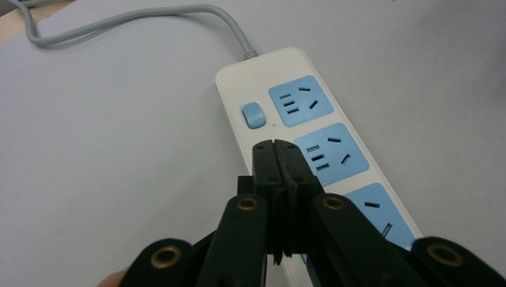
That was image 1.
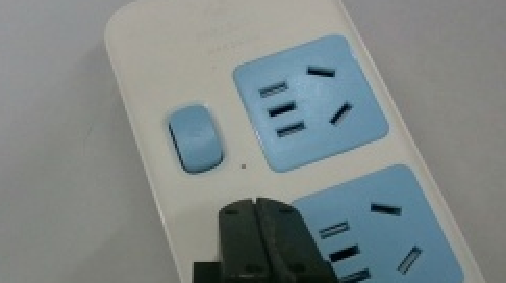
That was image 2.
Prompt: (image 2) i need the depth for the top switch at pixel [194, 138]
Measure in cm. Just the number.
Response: 12.3

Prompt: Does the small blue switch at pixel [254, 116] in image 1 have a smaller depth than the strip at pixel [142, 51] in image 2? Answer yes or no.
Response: no

